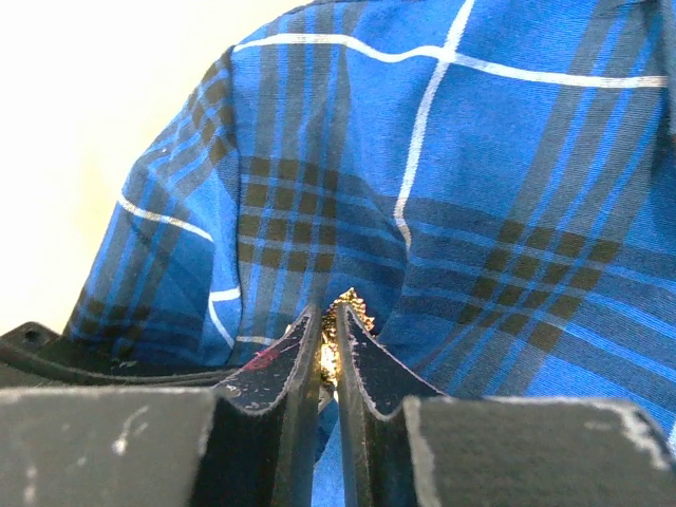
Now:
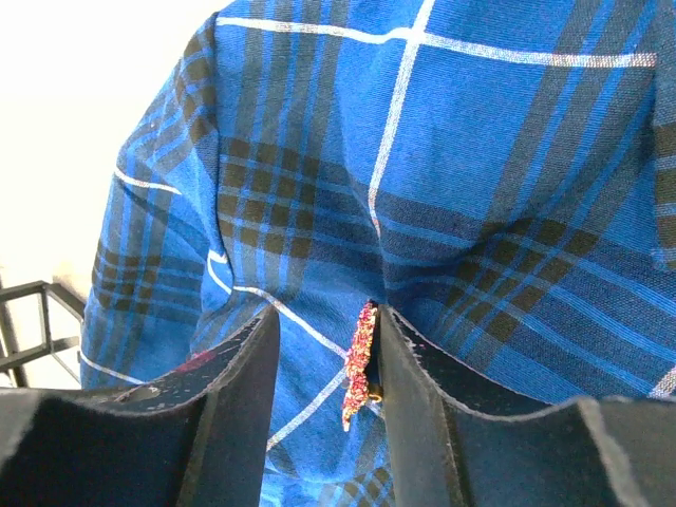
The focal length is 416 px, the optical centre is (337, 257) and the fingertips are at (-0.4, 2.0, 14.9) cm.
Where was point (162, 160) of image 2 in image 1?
[178, 184]
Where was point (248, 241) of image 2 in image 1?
[270, 262]
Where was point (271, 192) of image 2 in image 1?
[294, 209]
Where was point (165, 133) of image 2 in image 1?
[179, 157]
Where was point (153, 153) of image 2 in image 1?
[168, 178]
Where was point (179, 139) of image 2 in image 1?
[195, 163]
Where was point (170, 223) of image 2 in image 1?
[169, 268]
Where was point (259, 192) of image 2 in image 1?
[281, 210]
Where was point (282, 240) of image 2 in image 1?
[306, 257]
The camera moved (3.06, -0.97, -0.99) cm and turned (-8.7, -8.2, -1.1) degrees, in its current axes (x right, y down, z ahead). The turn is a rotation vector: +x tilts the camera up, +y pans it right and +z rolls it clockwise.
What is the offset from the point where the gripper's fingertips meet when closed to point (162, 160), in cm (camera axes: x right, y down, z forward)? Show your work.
Same point in image 1: (178, 184)
Lens distortion: small
With the camera's turn undone = (178, 184) rotated by (8.7, 8.2, 1.1) degrees = (240, 119)
Shift in x = 240 - 162 = 78 px
Pixels from centre = 240 - 337 = -97 px
Depth = (focal length * move right - pixels from centre * move ahead) / shift = (416 * 3.06 - (-97) * (-0.99)) / 78 = (1272.96 - 96.03) / 78 = 1176.93 / 78 = 15.1 cm
Right of the camera = (x - centre x) * depth / focal length = (162 - 337) * 15.1 / 416 = -6.4 cm
Down from the camera = (y - centre y) * depth / focal length = (160 - 257) * 15.1 / 416 = -3.5 cm
From the fingertips = (right, down, depth) - fingertips = (-6.4, -3.5, 15.1) - (-0.4, 2.0, 14.9) = (-6.0, -5.5, 0.2) cm
Between the fingers? no
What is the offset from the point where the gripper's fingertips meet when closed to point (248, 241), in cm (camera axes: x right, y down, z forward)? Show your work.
Same point in image 1: (270, 262)
Lens distortion: small
With the camera's turn undone = (270, 262) rotated by (8.7, 8.2, 1.1) degrees = (330, 198)
Shift in x = 330 - 248 = 82 px
Pixels from centre = 330 - 337 = -7 px
Depth = (focal length * move right - pixels from centre * move ahead) / shift = (416 * 3.06 - (-7) * (-0.99)) / 82 = (1272.96 - 6.93) / 82 = 1266.03 / 82 = 15.4 cm
Right of the camera = (x - centre x) * depth / focal length = (248 - 337) * 15.4 / 416 = -3.3 cm
Down from the camera = (y - centre y) * depth / focal length = (241 - 257) * 15.4 / 416 = -0.6 cm
From the fingertips = (right, down, depth) - fingertips = (-3.3, -0.6, 15.4) - (-0.4, 2.0, 14.9) = (-2.9, -2.6, 0.5) cm
Between the fingers? no
